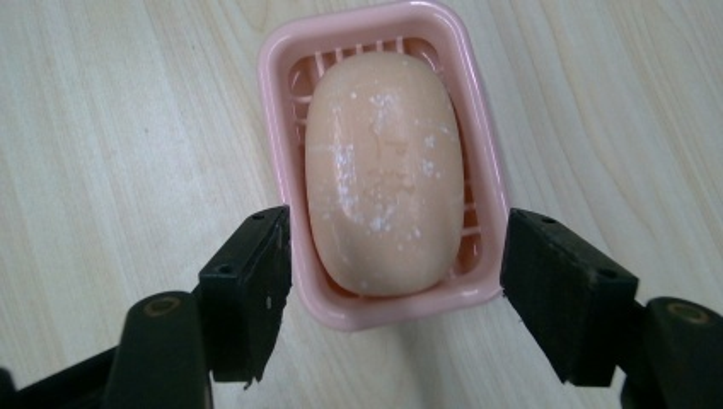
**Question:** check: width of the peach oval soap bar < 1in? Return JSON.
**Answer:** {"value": false}

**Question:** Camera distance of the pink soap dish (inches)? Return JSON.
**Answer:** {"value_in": 5.9}

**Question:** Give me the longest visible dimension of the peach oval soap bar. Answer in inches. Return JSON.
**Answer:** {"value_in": 3.5}

